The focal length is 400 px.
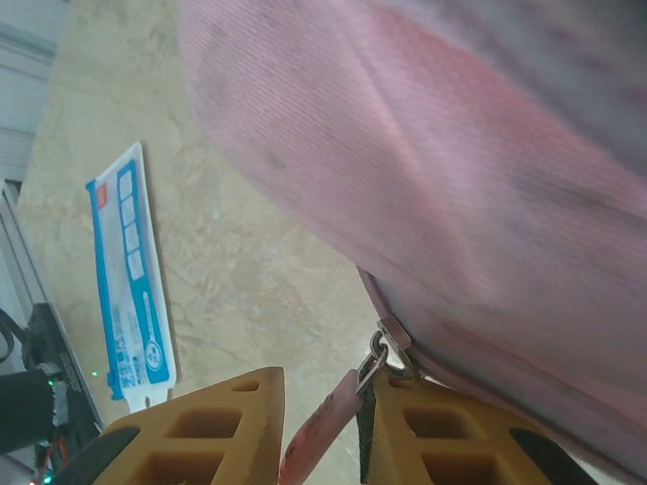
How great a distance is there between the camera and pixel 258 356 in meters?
0.21

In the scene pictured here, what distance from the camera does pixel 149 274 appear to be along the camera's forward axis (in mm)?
272

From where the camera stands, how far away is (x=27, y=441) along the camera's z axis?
0.32 m

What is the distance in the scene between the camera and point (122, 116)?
1.028 ft

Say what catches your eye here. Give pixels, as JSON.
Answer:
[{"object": "little metal slider", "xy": [389, 344]}]

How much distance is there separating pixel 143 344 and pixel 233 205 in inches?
4.99

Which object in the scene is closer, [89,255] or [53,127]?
[89,255]

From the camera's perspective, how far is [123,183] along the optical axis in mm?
301

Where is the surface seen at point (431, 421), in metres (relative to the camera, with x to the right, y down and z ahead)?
(0.020, 0.033, 0.072)

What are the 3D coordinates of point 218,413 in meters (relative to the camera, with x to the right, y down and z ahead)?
(-0.019, 0.031, 0.072)

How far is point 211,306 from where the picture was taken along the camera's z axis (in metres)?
0.23

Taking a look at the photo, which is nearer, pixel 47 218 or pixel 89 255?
pixel 89 255

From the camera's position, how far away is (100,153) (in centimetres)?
33.6

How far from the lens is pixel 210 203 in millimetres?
238

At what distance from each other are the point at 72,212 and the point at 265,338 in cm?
27.3

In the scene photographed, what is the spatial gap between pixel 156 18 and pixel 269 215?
0.631 feet

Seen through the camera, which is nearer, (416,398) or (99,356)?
(416,398)

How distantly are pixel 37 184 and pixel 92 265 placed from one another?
0.17 metres
